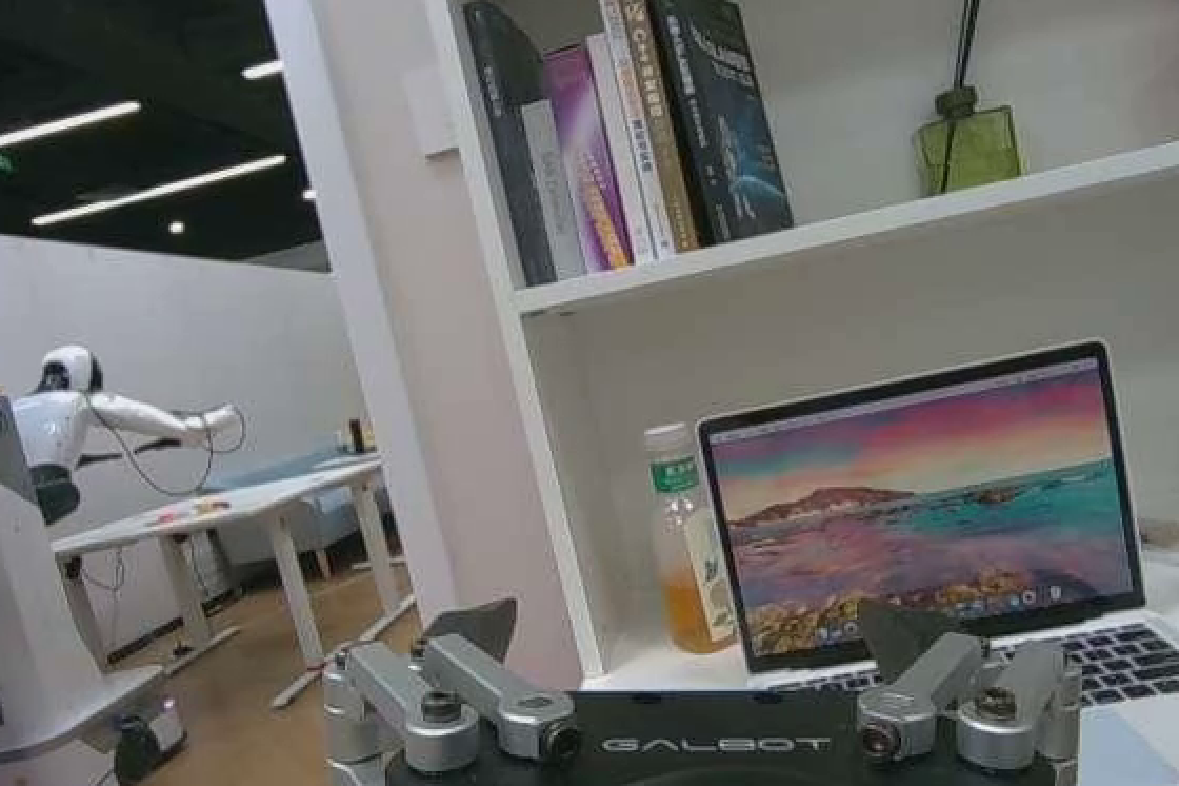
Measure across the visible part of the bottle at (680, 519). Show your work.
Actual span: about 19.9 cm
Edges: (662, 426), (707, 651)
Span in pixels = sqrt((707 - 662)^2 + (651 - 426)^2) = 229 px
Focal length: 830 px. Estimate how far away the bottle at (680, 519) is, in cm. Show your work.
Depth = focal length * actual span / span in pixels = 830 * 19.9 / 229 = 72.1 cm
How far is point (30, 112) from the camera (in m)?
5.883
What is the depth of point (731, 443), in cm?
60.8
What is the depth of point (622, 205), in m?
0.727
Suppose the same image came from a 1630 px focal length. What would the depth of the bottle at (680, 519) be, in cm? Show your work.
Depth = focal length * actual span / span in pixels = 1630 * 19.9 / 229 = 141.6 cm
